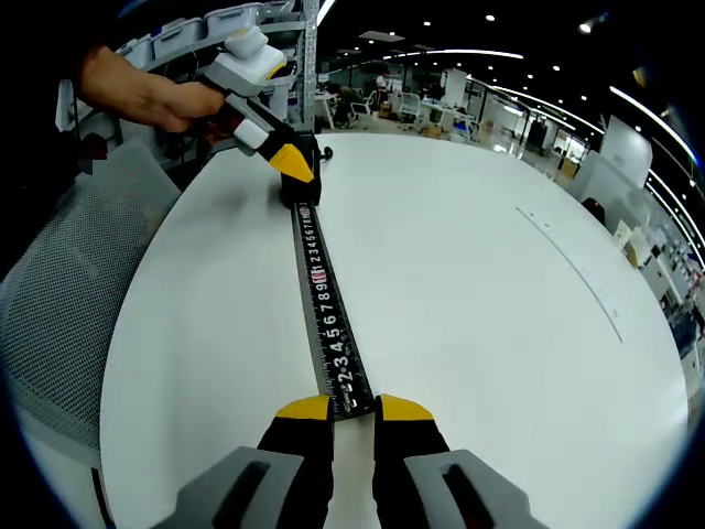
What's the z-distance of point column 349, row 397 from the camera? 10.9 cm
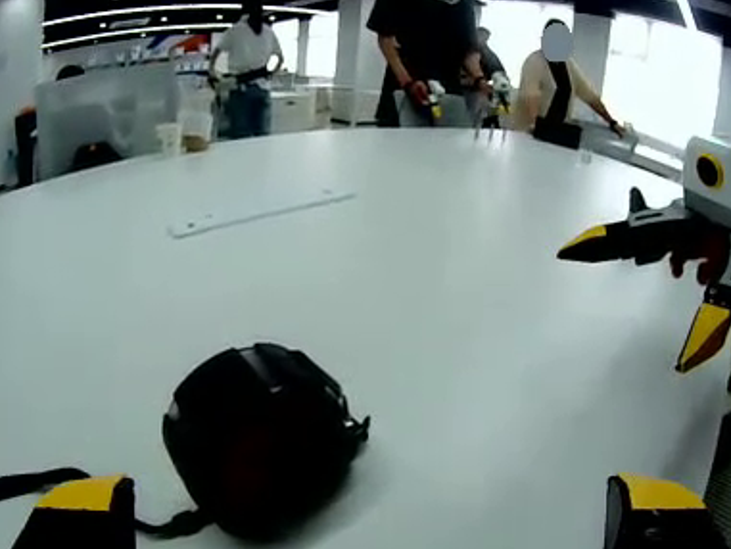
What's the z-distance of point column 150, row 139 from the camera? 98.9 cm
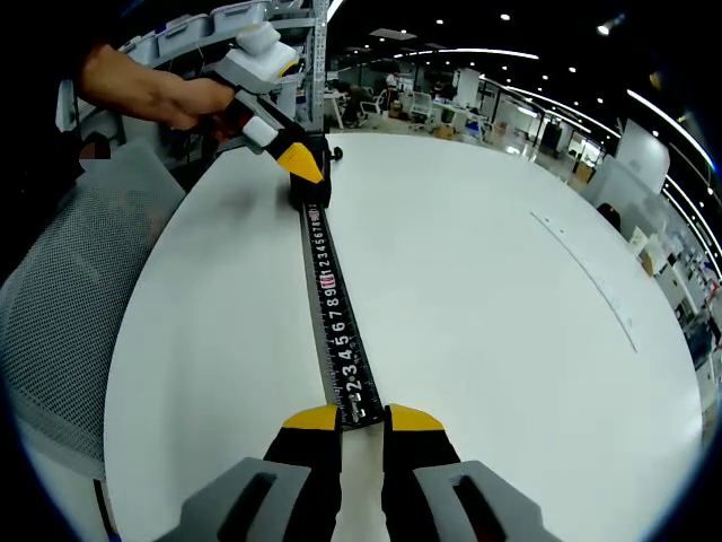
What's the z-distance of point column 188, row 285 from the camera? 17.4 cm
